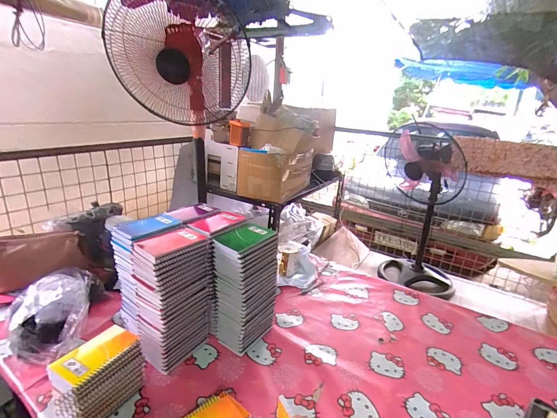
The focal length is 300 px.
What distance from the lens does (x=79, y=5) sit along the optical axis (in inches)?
69.08

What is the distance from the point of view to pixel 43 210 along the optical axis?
1004 mm

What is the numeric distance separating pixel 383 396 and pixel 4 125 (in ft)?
8.044

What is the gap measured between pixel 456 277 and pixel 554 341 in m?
0.993

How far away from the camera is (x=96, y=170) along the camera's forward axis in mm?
1131

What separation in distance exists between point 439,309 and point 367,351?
0.321 m

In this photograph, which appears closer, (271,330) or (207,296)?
(207,296)

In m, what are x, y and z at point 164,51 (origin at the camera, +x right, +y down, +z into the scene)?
(-0.300, -0.416, 0.806)

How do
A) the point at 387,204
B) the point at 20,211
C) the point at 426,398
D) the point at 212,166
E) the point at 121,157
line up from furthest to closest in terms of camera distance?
the point at 387,204 > the point at 212,166 > the point at 121,157 > the point at 20,211 > the point at 426,398

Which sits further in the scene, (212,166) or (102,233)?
(212,166)

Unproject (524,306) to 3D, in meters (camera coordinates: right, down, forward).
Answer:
(1.258, 0.496, 1.557)

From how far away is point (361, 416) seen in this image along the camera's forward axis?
60.7cm

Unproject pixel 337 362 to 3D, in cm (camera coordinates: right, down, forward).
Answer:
(14.2, 36.9, 73.0)

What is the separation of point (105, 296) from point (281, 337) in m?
0.529

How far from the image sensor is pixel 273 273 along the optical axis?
0.762m

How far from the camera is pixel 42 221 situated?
996 mm

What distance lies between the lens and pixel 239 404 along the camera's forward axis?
0.595 metres

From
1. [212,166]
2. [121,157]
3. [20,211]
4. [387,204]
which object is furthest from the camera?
[387,204]

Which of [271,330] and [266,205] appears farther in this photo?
[266,205]

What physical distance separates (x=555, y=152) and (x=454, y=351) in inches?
46.33

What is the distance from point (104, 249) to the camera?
1088mm

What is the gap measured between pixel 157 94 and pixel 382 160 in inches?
59.24

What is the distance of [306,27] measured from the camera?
1.581m
